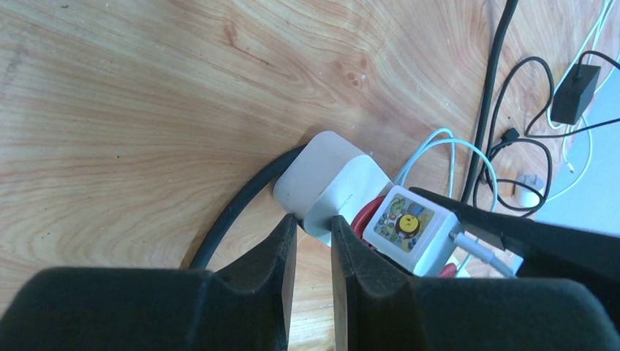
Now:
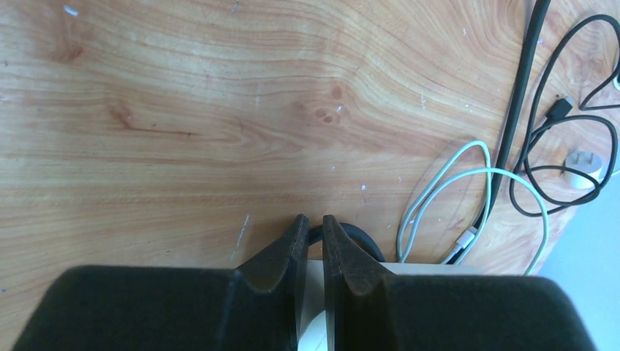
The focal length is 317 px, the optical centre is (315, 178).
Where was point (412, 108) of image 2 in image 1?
[410, 93]
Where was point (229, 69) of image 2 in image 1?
[301, 21]
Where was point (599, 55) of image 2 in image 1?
[537, 92]
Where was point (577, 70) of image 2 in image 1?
[522, 100]
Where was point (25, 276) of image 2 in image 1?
[134, 149]
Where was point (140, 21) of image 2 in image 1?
out of view
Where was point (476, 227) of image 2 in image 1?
hidden
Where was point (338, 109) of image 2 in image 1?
[363, 77]
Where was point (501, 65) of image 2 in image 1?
[471, 77]
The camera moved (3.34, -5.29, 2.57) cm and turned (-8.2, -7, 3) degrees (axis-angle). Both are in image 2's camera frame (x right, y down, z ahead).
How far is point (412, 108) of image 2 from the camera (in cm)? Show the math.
Match in image 1: (410, 93)
Lens distortion: small
Corrected for the turn = (410, 93) rotated by (8.2, 7, -3) degrees = (454, 30)
Shift in y = 30 − 108 = -78 px
Pixels from centre = 30 − 178 = -148 px
Depth = (focal length × move down − pixels from centre × move ahead) ÷ shift = (317 × (-5.29) − (-148) × 2.57) ÷ (-78) = (-1676.93 − (-380.36)) ÷ (-78) = -1296.57 ÷ (-78) = 16.6 cm
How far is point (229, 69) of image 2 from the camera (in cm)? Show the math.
Match in image 1: (301, 21)
Lens distortion: small
Corrected for the turn = (301, 21) rotated by (8.2, 7, -3) degrees = (330, -40)
Shift in y = -40 − 69 = -109 px
Pixels from centre = -40 − 178 = -218 px
Depth = (focal length × move down − pixels from centre × move ahead) ÷ shift = (317 × (-5.29) − (-218) × 2.57) ÷ (-109) = (-1676.93 − (-560.26)) ÷ (-109) = -1116.67 ÷ (-109) = 10.2 cm
